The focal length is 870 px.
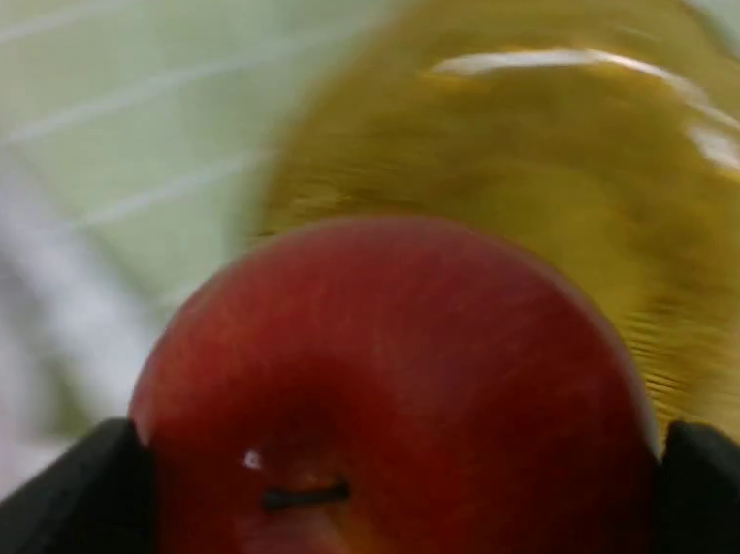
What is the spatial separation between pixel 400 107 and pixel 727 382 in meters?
0.173

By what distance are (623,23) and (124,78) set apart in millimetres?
199

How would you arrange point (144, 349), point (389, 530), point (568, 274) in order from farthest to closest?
point (568, 274), point (144, 349), point (389, 530)

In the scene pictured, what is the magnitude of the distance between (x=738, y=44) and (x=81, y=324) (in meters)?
0.319

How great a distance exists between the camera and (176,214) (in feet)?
1.071

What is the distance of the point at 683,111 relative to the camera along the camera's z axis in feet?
1.194

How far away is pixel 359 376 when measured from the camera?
0.343ft

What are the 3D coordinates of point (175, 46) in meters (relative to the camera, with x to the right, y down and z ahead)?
(-0.075, -0.089, 0.338)

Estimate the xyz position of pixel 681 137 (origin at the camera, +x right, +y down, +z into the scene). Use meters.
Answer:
(0.131, -0.059, 0.368)

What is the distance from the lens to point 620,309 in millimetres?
365

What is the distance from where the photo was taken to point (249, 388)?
0.108 metres

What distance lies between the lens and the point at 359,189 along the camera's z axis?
339mm

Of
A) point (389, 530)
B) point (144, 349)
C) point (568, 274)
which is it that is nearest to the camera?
point (389, 530)

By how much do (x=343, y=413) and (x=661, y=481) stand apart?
0.044 meters

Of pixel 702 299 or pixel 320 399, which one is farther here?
pixel 702 299

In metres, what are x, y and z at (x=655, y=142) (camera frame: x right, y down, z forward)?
(0.121, -0.057, 0.371)

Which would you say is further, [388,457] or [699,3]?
[699,3]

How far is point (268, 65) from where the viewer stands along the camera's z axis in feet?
1.136

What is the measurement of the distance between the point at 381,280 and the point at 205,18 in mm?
263

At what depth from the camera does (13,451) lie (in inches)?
11.04

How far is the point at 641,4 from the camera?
35.6cm

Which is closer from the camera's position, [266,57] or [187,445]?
[187,445]

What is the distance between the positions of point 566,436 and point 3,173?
0.872ft
